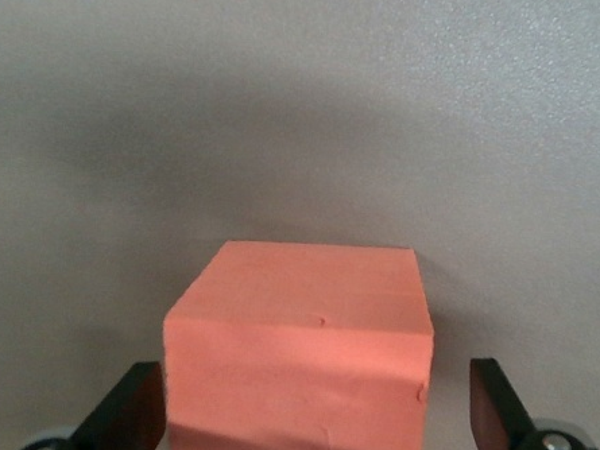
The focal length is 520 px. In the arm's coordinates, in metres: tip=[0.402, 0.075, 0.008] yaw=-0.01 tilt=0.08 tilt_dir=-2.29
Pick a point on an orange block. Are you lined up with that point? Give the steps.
Orange block: pixel (302, 372)
Going straight down, the gripper lands at: (318, 367)
Gap right in the image: about 0.002 m
Gap up in the image: about 0.024 m
Image right, in the arm's axes = (cos(yaw), sin(yaw)) = (cos(-0.01), sin(-0.01)) = (1.000, -0.010)
Image up, in the arm's axes = (-sin(yaw), cos(yaw)) = (0.010, 1.000)
Move = gap right * image right + gap up * image up = 0.002 * (1.000, -0.010) + 0.024 * (0.010, 1.000) = (0.002, 0.024) m
Goal = tip + move = (0.402, 0.075) + (0.002, 0.024) = (0.404, 0.099) m
Distance to move = sqrt(0.002^2 + 0.024^2) = 0.024 m
Lined up (within 0.02 m)? 0.024 >= 0.02, so no
